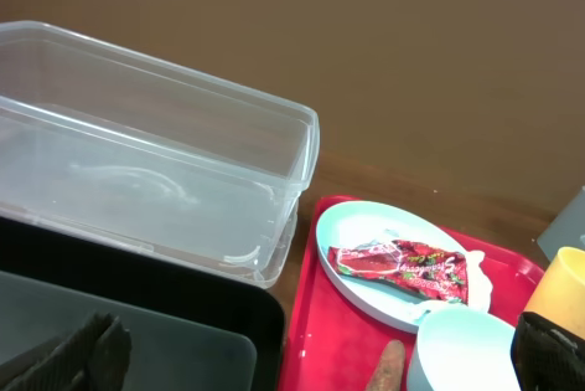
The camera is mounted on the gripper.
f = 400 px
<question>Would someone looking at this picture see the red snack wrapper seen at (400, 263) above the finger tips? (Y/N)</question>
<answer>Y.</answer>
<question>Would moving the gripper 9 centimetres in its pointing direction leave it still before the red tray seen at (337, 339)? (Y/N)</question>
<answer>Y</answer>
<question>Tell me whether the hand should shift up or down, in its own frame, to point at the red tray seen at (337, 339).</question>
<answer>Go down.</answer>
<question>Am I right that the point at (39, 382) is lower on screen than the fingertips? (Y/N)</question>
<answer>Y.</answer>
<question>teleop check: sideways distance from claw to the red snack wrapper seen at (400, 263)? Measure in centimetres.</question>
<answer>Close to 7.6 centimetres right.</answer>
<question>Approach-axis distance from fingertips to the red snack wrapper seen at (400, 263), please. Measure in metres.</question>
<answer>0.239 metres along the approach axis.</answer>
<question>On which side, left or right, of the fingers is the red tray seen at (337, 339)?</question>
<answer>I'm going with right.</answer>
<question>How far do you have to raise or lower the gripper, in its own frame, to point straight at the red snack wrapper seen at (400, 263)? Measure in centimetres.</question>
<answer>It's 15.5 centimetres down in the gripper's frame.</answer>
